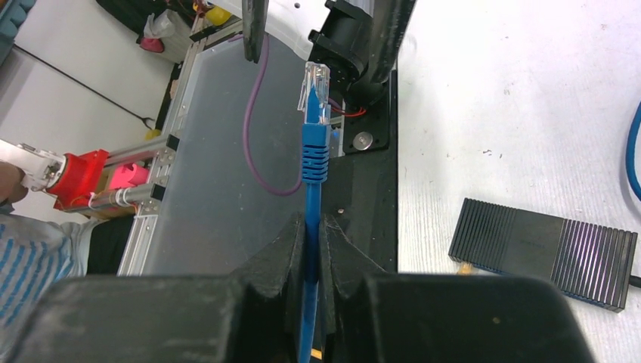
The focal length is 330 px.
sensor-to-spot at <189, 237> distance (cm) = 60.6
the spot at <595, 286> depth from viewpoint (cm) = 27.2
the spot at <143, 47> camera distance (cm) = 249.2
